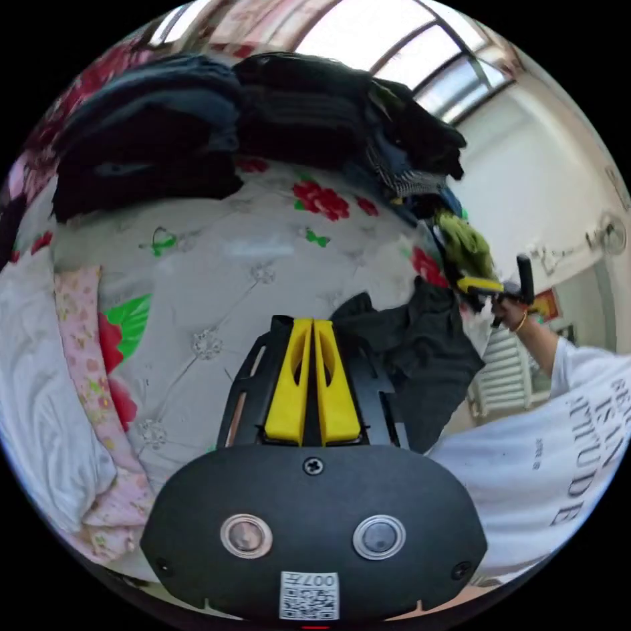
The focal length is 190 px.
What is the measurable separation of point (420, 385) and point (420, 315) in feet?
0.49

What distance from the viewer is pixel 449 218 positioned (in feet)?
1.97

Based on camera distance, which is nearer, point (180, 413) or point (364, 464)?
point (364, 464)

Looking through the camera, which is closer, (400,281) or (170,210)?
(170,210)

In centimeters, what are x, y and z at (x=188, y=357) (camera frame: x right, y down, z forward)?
(-13.9, 4.6, 17.5)

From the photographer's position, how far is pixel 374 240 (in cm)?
41.7

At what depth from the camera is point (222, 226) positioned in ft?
0.82

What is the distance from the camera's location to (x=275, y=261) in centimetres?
27.0

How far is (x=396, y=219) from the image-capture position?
1.746 ft

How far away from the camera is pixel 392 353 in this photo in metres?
0.30

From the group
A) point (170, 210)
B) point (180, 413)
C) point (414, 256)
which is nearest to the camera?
point (180, 413)

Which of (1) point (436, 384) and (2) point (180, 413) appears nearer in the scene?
(2) point (180, 413)

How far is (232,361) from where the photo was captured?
0.645ft

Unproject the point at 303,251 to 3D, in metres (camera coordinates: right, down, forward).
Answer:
(-0.021, -0.106, 0.302)

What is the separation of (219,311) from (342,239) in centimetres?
27.2

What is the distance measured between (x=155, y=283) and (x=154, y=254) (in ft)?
0.15

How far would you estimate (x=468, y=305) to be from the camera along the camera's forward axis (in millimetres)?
594

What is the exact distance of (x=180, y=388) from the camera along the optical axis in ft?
0.53

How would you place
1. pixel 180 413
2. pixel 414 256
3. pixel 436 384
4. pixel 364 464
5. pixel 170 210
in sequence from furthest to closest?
1. pixel 414 256
2. pixel 436 384
3. pixel 170 210
4. pixel 180 413
5. pixel 364 464

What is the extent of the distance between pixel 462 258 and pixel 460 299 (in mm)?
155

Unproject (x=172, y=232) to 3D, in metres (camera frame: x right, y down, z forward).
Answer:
(-0.204, -0.119, 0.209)

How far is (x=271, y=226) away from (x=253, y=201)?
6.9 cm

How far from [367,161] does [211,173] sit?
1.373 feet
